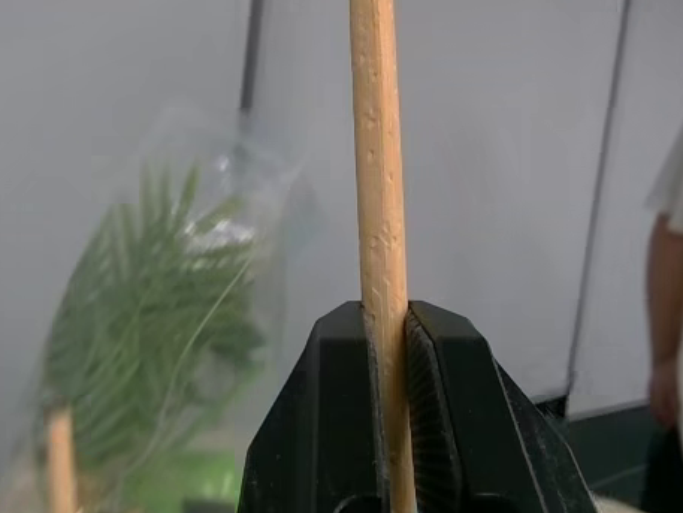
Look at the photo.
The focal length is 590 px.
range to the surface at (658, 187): 89 centimeters.
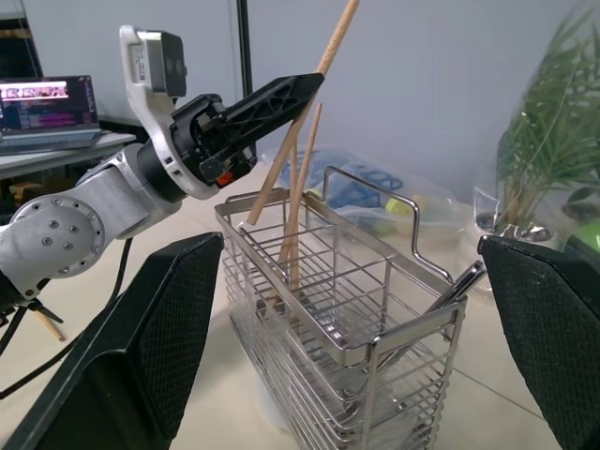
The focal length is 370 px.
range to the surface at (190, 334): 8 centimeters.
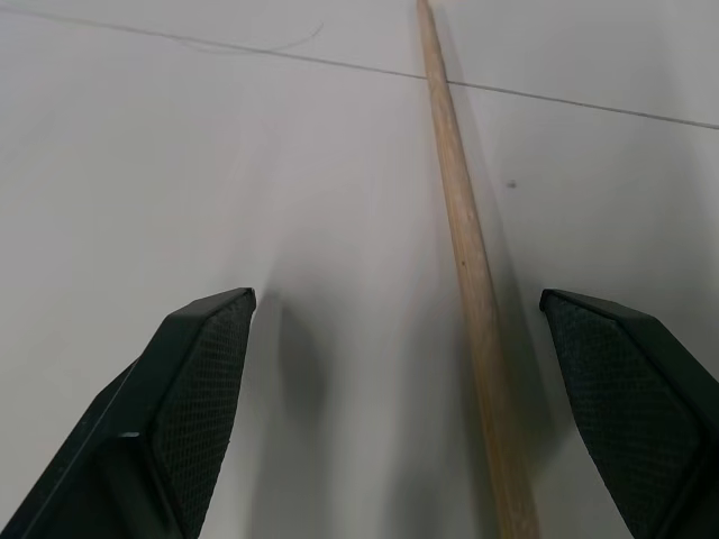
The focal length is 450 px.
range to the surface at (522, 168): 12 centimeters.
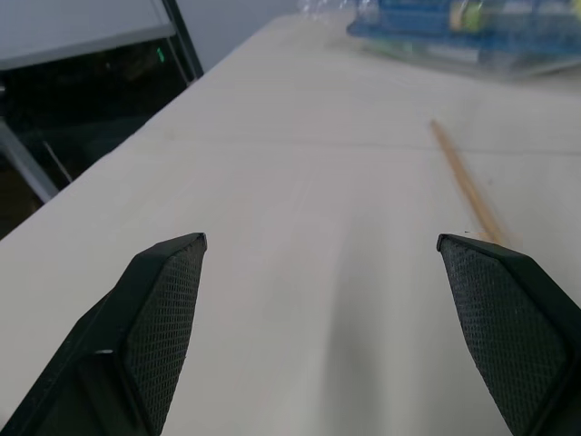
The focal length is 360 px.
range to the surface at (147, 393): 6 centimeters.
